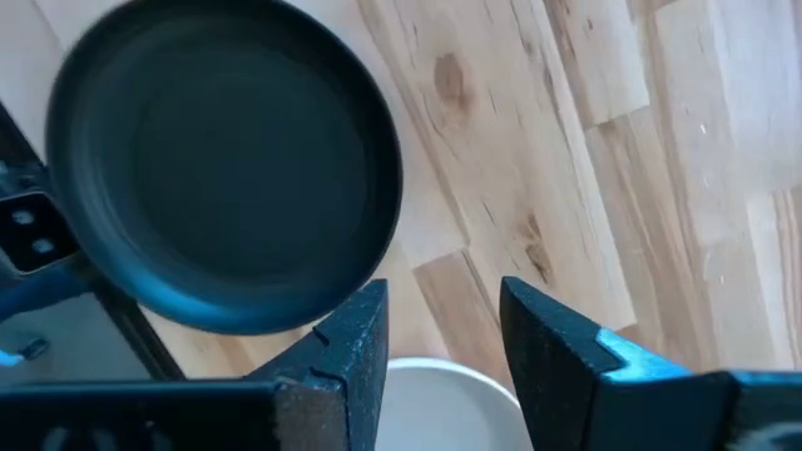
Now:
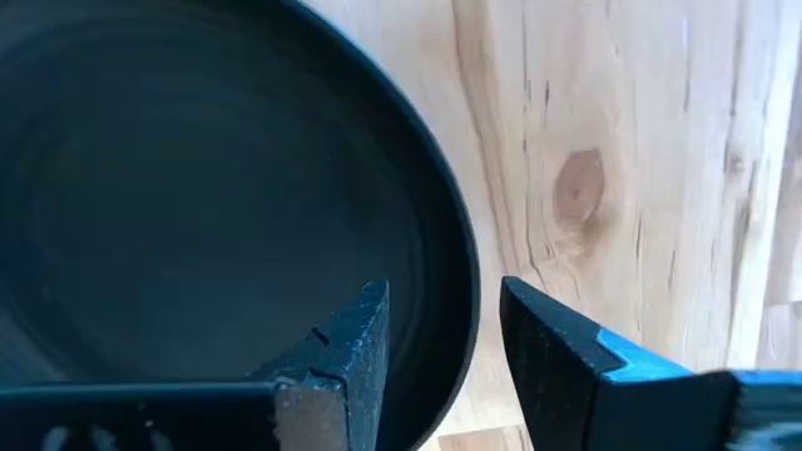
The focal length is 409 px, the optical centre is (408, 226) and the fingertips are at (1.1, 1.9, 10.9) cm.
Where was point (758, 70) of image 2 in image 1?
out of view
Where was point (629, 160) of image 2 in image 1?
[471, 56]
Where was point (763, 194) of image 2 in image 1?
[552, 61]
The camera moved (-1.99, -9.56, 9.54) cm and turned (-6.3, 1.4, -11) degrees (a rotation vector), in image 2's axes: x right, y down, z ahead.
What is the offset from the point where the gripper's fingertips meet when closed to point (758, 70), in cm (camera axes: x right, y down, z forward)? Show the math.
Match in image 1: out of view, so can't triangulate
Depth ~ 12.1 cm
Right of the camera ~ 10.5 cm
Down from the camera ~ -4.7 cm
From the fingertips = (right, down, depth) - fingertips = (10.5, -4.7, 12.1) - (1.1, 1.9, 10.9) = (9.4, -6.6, 1.2) cm
Would closing now pinch that exact spot? no
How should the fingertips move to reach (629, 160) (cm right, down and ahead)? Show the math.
Match in image 1: (471, 56)
Lens distortion: small
Without the rotation = (471, 56) rotated by (6.3, -1.4, 11) degrees = (501, 17)
Parallax in y = 17 - 160 = -143 px
Pixels from centre = 17 - 226 = -209 px
Depth = (focal length * move down - pixels from centre * move ahead) / parallax = (409 * (-9.56) - (-209) * 9.54) / (-143) = (-3910.04 - (-1993.86)) / (-143) = -1916.18 / (-143) = 13.4 cm
Right of the camera = (x - centre x) * depth / focal length = (629 - 408) * 13.4 / 409 = 7.2 cm
Down from the camera = (y - centre y) * depth / focal length = (160 - 226) * 13.4 / 409 = -2.2 cm
From the fingertips = (right, down, depth) - fingertips = (7.2, -2.2, 13.4) - (1.1, 1.9, 10.9) = (6.1, -4.1, 2.5) cm
Would closing now pinch that exact spot? no
